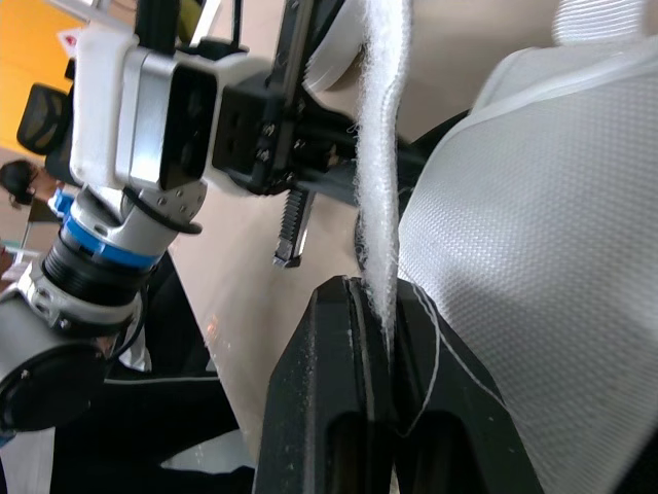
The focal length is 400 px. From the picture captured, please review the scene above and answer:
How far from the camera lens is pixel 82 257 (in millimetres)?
229

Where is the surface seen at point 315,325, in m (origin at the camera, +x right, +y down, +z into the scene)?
(-0.002, 0.012, 0.066)

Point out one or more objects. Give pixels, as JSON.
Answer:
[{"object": "white strap", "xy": [381, 154]}]

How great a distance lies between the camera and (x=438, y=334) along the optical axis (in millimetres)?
66

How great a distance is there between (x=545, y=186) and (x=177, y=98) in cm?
10.8

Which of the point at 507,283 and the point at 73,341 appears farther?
the point at 73,341

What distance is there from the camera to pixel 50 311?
23.3 centimetres

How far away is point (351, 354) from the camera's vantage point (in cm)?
6.2

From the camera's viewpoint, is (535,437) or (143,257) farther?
(143,257)

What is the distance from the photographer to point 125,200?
0.212 m

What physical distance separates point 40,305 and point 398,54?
0.252 meters

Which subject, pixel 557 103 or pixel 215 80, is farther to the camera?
pixel 215 80

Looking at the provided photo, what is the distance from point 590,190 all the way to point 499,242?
0.022m

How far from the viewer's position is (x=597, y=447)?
7.4cm

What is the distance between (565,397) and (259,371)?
21.9cm

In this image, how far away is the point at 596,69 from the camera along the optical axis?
0.314 feet

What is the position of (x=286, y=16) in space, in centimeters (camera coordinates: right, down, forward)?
(-1.6, -8.9, 15.2)

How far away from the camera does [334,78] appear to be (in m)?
0.272
